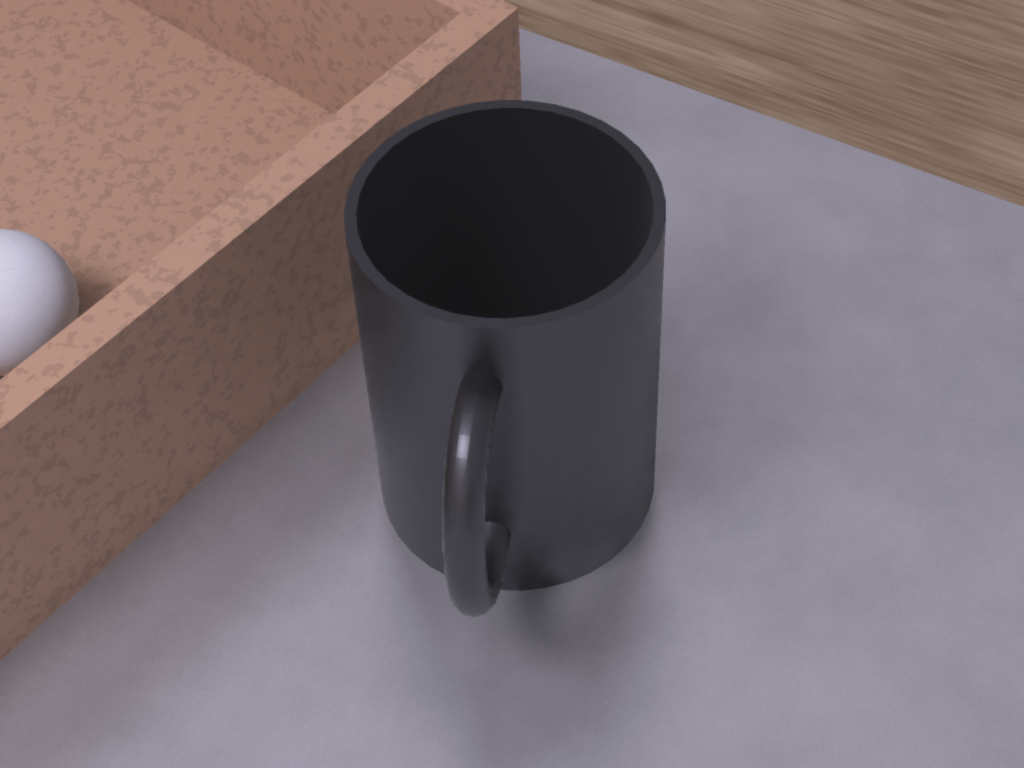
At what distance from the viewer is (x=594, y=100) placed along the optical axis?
63.1cm

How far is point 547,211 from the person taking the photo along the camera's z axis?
0.497 meters

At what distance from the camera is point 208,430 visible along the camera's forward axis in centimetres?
52.3

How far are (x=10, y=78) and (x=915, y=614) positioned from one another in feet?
1.170

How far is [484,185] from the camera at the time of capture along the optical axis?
1.611 ft

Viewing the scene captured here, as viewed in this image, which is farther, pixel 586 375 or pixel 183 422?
pixel 183 422

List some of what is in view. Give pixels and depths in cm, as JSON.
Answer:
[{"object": "mug", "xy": [540, 380], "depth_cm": 43.9}]

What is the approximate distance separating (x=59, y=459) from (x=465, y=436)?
11.6 centimetres

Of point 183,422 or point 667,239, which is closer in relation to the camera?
point 183,422

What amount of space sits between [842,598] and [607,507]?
0.226ft

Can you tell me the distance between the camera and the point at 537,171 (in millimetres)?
487

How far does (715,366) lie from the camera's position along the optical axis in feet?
1.816

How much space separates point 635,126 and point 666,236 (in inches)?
2.04

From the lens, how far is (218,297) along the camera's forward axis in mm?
496

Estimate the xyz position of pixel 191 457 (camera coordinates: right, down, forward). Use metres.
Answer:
(-0.089, 0.021, 0.522)

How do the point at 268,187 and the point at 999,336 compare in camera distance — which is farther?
the point at 999,336

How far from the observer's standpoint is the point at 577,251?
1.653 feet

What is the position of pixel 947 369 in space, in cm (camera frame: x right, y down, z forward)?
(12.8, -0.4, 55.0)
